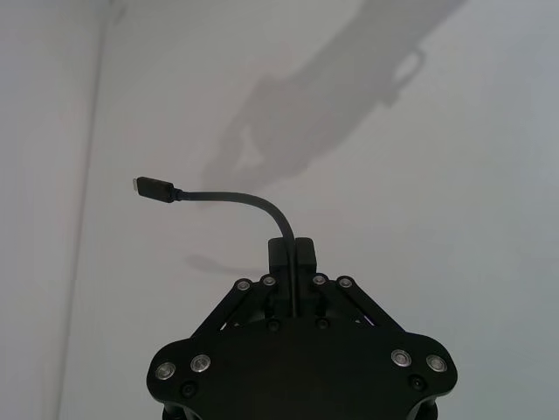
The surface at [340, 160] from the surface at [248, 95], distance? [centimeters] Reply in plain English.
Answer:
Roughly 14.9 centimeters in a straight line.
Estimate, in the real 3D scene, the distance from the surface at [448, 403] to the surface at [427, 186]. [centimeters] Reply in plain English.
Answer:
14.5 centimeters
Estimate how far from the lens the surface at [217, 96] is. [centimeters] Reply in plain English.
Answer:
The surface at [217, 96] sits about 41.8 centimeters away.
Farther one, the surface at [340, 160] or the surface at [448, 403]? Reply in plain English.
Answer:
The farther one is the surface at [340, 160].
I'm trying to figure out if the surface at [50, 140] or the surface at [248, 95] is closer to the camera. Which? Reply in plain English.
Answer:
That would be the surface at [248, 95].
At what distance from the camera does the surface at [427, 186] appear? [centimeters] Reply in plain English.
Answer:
Looks like 25.9 centimeters.
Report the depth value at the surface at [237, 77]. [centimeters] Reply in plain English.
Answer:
About 40.8 centimeters from the camera.
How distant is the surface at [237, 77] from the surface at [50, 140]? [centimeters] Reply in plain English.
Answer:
That's roughly 32.3 centimeters.
